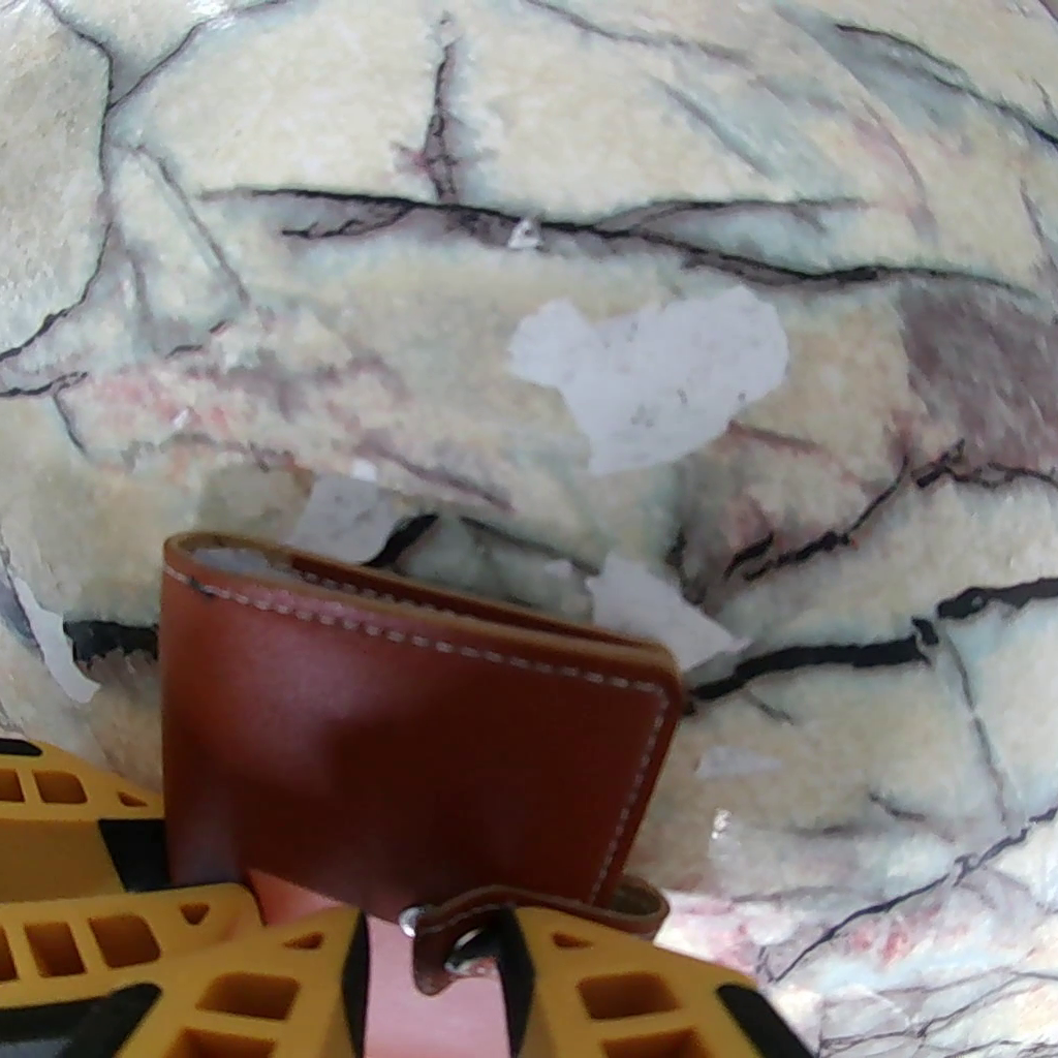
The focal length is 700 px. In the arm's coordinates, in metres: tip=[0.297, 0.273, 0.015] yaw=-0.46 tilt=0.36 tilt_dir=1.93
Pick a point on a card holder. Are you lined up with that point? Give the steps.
Card holder: at (386, 744)
Spot straight below the gripper: (460, 878)
Gap right in the image ≈ -0.010 m
Gap up in the image ≈ 0.022 m
Image right, in the arm's axes = (cos(yaw), sin(yaw)) = (cos(-0.46), sin(-0.46)) = (0.896, -0.444)
Image up, in the arm's axes = (-sin(yaw), cos(yaw)) = (0.444, 0.896)
Move = gap right * image right + gap up * image up = -0.010 * (0.896, -0.444) + 0.022 * (0.444, 0.896) = (0.001, 0.024) m
Goal = tip + move = (0.297, 0.273) + (0.001, 0.024) = (0.298, 0.297) m
Length of the move = sqrt(0.001^2 + 0.024^2) = 0.024 m
Lined up (within 0.02 m)? 0.024 >= 0.02, so no
